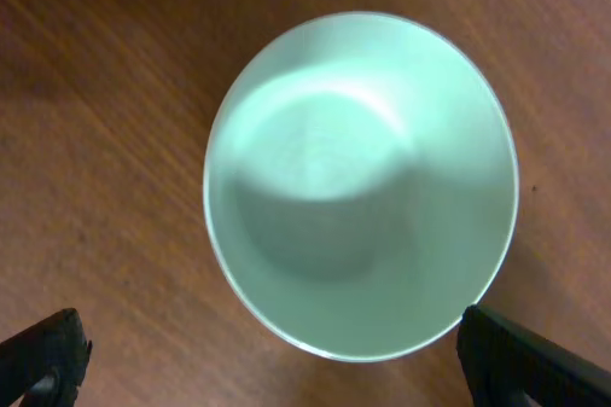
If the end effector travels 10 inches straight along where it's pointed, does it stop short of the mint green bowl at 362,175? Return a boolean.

false

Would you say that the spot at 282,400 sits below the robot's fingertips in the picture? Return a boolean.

true

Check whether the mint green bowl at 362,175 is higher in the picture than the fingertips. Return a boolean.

true

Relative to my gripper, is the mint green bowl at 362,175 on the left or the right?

right

